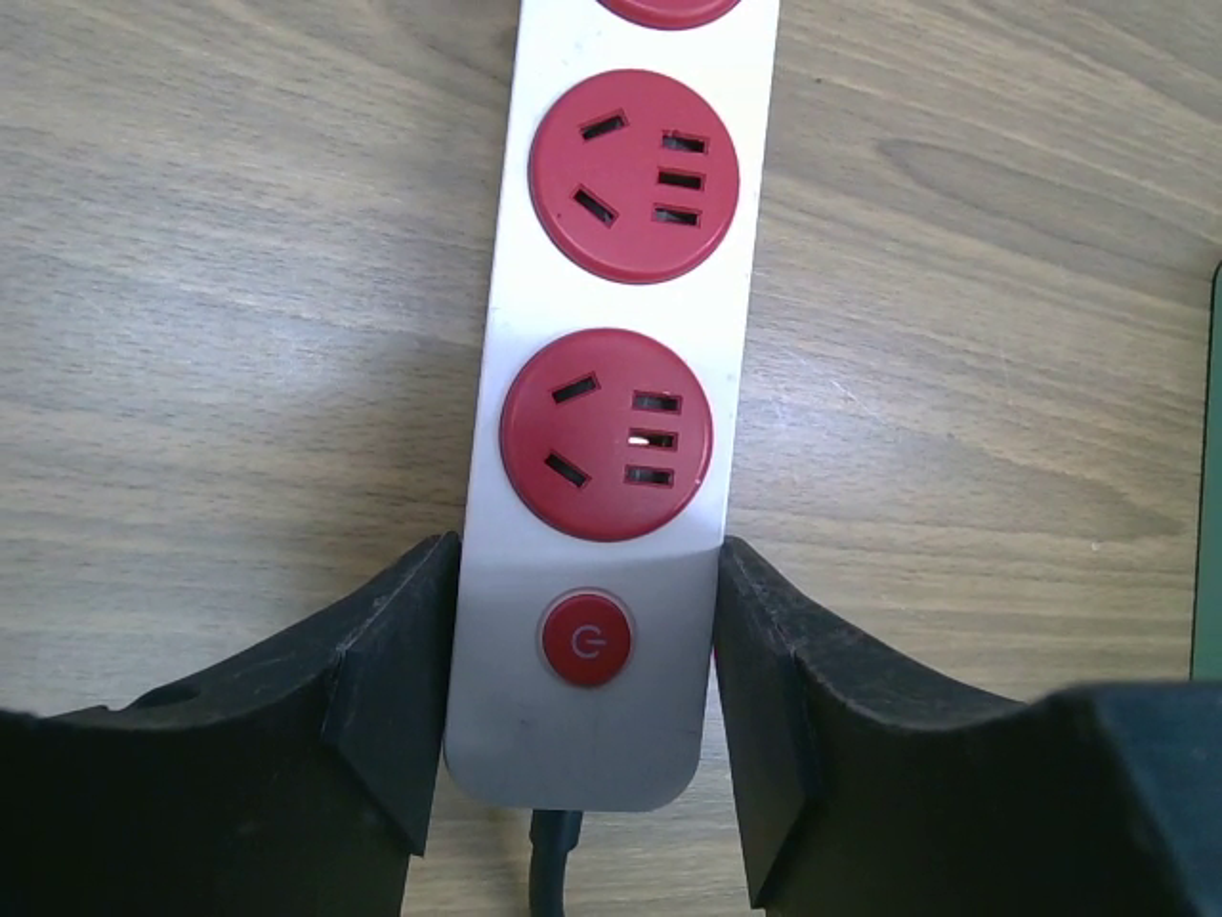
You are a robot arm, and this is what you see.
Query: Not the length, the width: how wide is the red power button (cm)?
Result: 1.5 centimeters
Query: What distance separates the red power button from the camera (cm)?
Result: 12.8 centimeters
